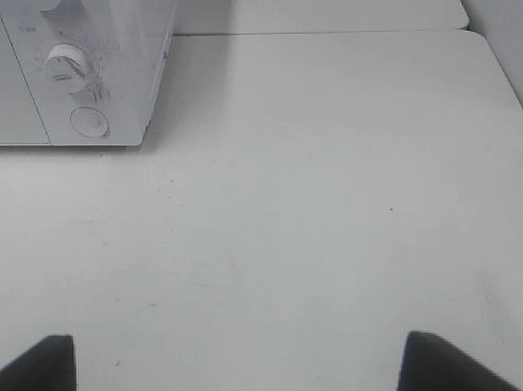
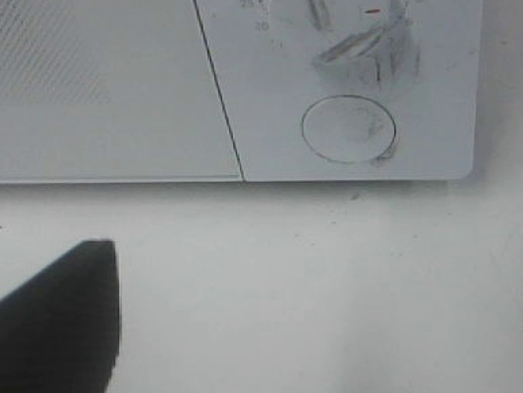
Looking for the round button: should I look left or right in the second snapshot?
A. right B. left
A
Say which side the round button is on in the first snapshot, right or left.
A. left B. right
A
